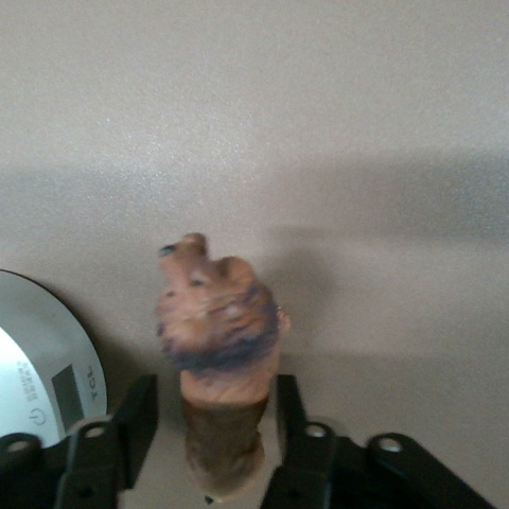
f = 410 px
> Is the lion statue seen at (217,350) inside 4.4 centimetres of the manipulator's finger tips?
Nope
